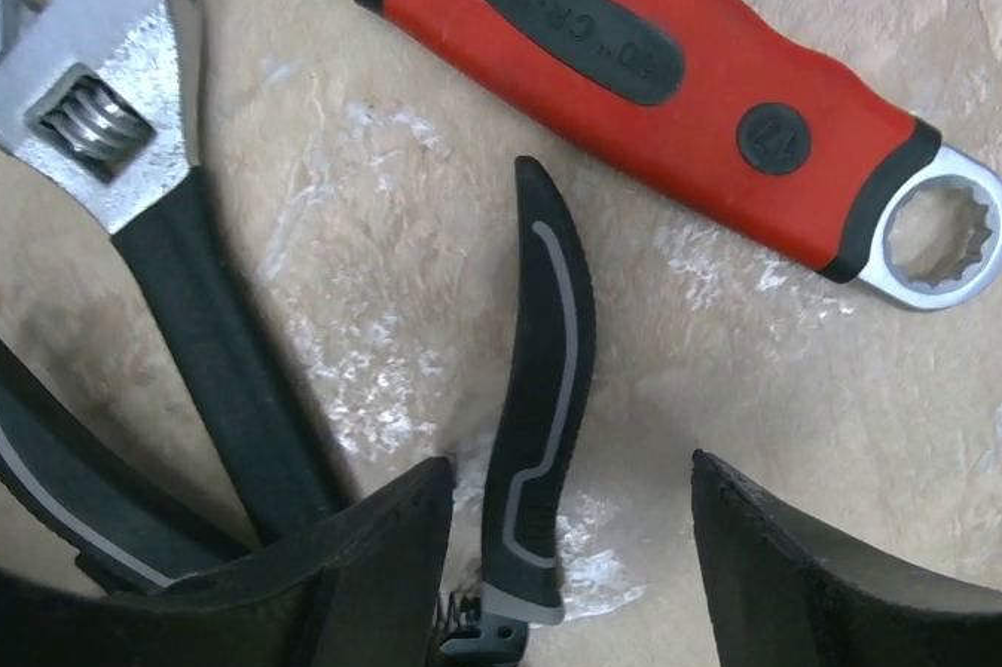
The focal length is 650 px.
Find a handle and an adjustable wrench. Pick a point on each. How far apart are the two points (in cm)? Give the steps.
Handle: pixel (268, 443), depth ≈ 14.1 cm
Adjustable wrench: pixel (79, 64), depth ≈ 11.6 cm
Offset in the image plane ≈ 7.6 cm
Depth offset = 14.1 - 11.6 = 2.5 cm
Straight-line distance = √(offset in the image plane² + depth offset²) = √(7.6² + 2.5²) = 8.0 cm
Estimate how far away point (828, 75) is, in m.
0.115
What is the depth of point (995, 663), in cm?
4.5
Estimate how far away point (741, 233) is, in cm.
13.0
